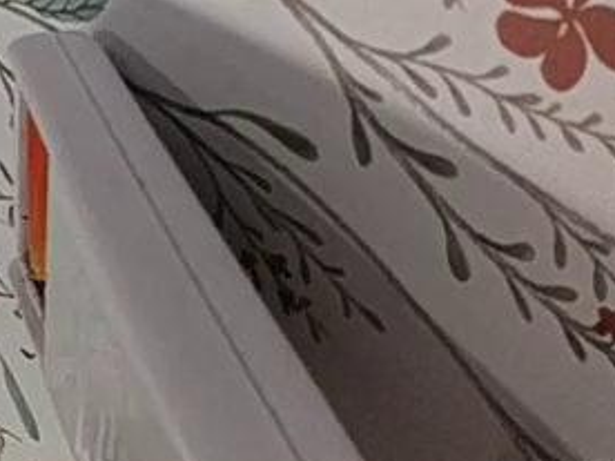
What's the distance to point <553, 170> from the camera position? Answer in a sentence. Point <553, 170> lies at roughly 7.5 cm from the camera.
What's the distance from my viewpoint to point <506, 381>? Answer in a sentence. In this image, the depth of point <506, 381> is roughly 8.8 cm.
What depth would a depth sensor at the camera report for point <511, 161>? Answer in a sentence. From the lens, point <511, 161> is about 7.8 cm away.
distance from camera to point <333, 177>? Answer in a sentence. Point <333, 177> appears at a camera distance of 9.5 cm.
How far is point <310, 5> from me, looking through this camera? Answer in a sentence. The distance from the camera to point <310, 5> is 8.7 cm.
I want to know how far point <553, 170> is from point <511, 161>. Answer in a sentence. The distance from point <553, 170> to point <511, 161> is 0.5 cm.
